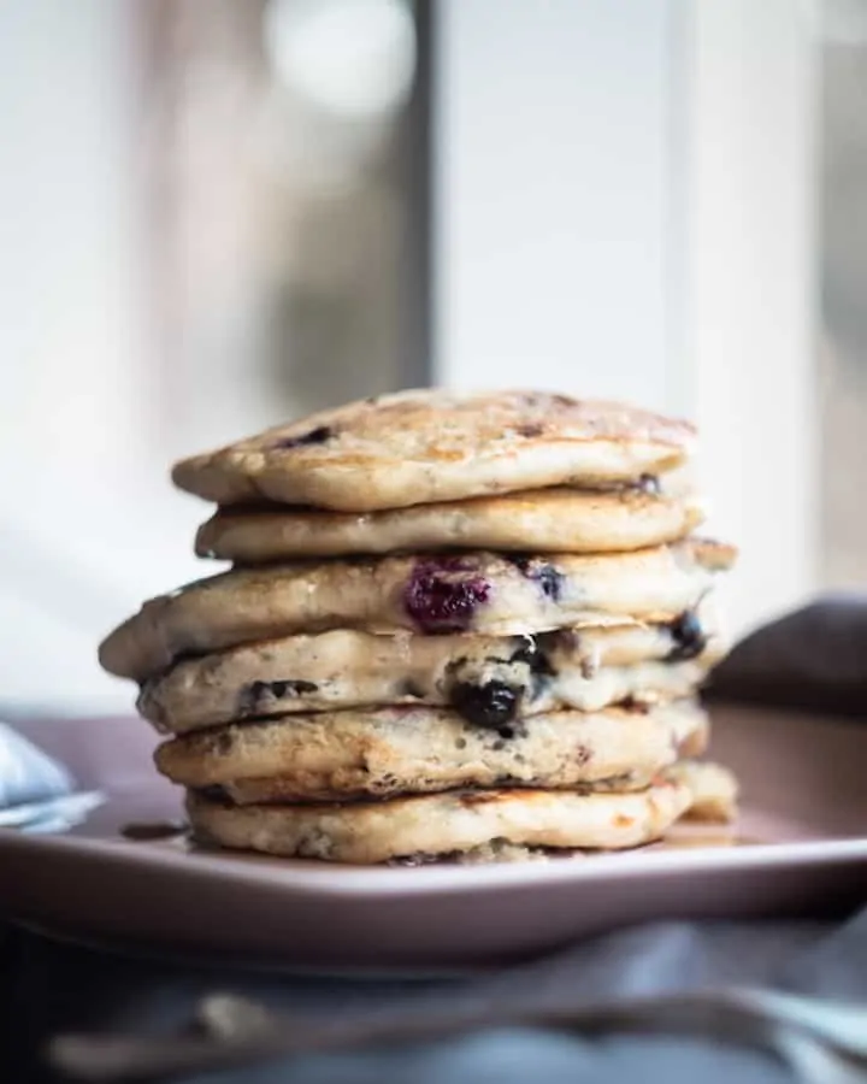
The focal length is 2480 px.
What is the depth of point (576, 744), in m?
0.442
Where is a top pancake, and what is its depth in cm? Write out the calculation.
Location: (440, 451)
Opposite edges: (172, 472), (692, 432)
Apparent size = √((692 - 172)² + (472 - 432)²) = 522 px
Actual size ≈ 9.4 cm
Depth = focal length × actual size / apparent size = 2480 × 9.4 / 522 = 44.7 cm
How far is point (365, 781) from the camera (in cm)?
43.0
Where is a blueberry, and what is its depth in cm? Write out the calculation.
Location: (444, 595)
Opposite edges: (405, 607), (488, 582)
Apparent size = √((488 - 405)² + (607 - 582)²) = 87 px
Actual size ≈ 1.5 cm
Depth = focal length × actual size / apparent size = 2480 × 1.5 / 87 = 42.8 cm
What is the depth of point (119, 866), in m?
0.376
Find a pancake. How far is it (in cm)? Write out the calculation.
Location: (413, 601)
Opposite edges: (105, 640), (731, 563)
Apparent size = √((731 - 105)² + (640 - 563)²) = 631 px
Actual size ≈ 11.2 cm
Depth = focal length × actual size / apparent size = 2480 × 11.2 / 631 = 44.0 cm
